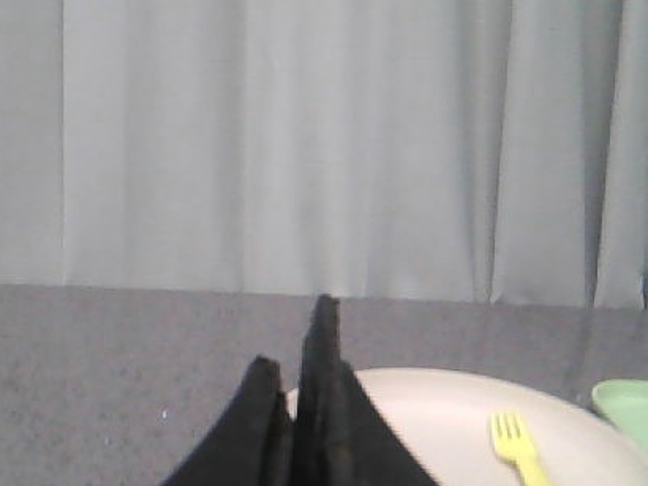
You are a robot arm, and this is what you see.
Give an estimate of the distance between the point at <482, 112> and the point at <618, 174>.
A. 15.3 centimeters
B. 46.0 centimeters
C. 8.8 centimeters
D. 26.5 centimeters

A

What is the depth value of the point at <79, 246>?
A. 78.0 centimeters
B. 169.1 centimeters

A

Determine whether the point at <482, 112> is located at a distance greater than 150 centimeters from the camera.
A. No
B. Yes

A

